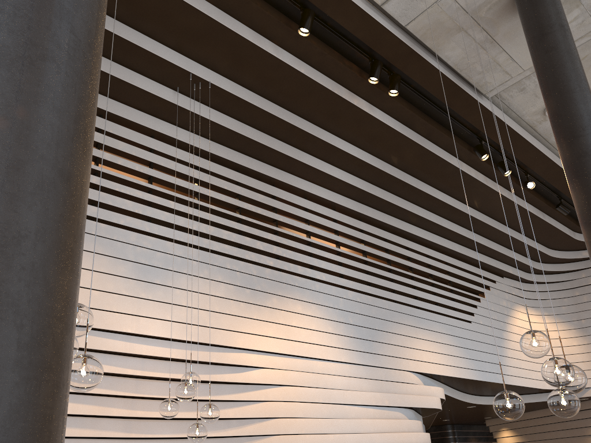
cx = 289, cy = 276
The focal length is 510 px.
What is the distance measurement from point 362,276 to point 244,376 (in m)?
2.68

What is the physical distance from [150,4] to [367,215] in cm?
429

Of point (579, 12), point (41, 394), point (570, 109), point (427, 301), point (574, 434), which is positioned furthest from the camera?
point (574, 434)

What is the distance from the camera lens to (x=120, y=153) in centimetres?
544

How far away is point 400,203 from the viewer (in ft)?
26.4

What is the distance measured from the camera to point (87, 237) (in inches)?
186

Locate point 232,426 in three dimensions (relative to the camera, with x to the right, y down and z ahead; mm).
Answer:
(-614, 1608, 5450)

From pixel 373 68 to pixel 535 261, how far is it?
722cm

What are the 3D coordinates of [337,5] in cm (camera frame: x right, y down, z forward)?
(49, -273, 513)

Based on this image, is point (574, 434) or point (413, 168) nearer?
point (413, 168)

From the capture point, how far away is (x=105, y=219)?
4922 mm

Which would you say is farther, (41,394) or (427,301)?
(427,301)

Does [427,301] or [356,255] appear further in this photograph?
[427,301]

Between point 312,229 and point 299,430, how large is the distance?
9.03ft

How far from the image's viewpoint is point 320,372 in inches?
247

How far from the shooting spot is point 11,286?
2.53 feet

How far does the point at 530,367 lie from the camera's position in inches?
407

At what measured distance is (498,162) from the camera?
8.01 m

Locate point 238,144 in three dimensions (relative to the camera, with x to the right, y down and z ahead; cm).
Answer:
(-63, -164, 630)

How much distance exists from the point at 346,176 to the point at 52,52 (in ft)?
21.5

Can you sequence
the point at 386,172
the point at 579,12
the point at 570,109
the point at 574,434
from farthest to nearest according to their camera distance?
the point at 574,434, the point at 386,172, the point at 579,12, the point at 570,109

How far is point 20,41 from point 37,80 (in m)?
0.08

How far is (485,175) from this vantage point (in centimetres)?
836
